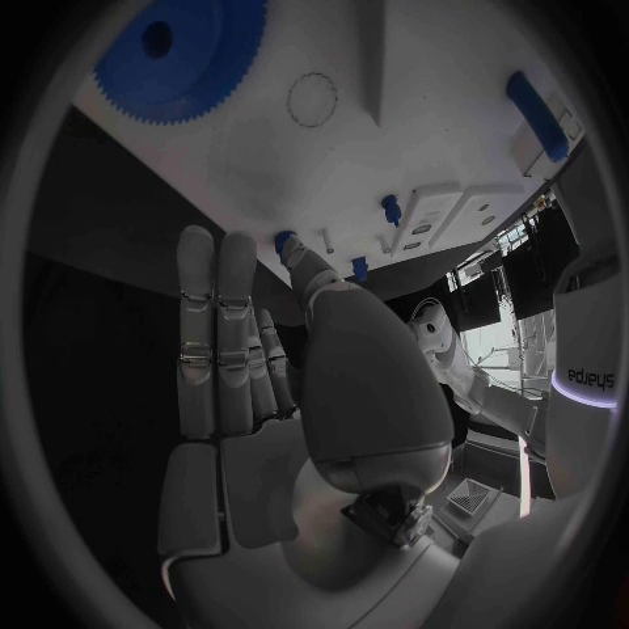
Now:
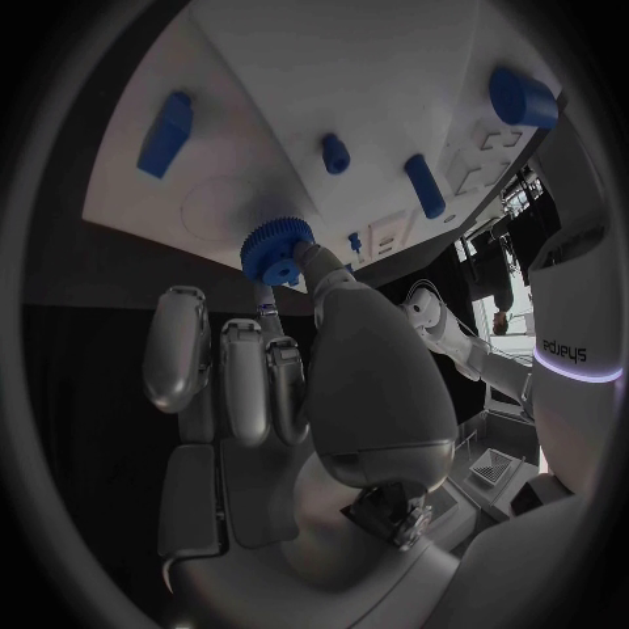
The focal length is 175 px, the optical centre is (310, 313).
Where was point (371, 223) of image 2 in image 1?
[417, 188]
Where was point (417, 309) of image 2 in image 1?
[431, 329]
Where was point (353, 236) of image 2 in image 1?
[390, 200]
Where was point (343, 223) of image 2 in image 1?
[388, 165]
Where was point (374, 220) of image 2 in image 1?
[421, 184]
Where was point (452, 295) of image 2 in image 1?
hidden
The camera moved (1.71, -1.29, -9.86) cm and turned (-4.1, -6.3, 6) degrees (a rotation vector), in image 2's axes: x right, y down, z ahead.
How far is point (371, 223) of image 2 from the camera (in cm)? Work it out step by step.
In image 1: (417, 188)
Lens distortion: too large to triangulate
Depth ≈ 20.1 cm
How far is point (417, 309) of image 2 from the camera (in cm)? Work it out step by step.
In image 1: (431, 329)
Lens distortion: too large to triangulate
Depth ≈ 36.2 cm
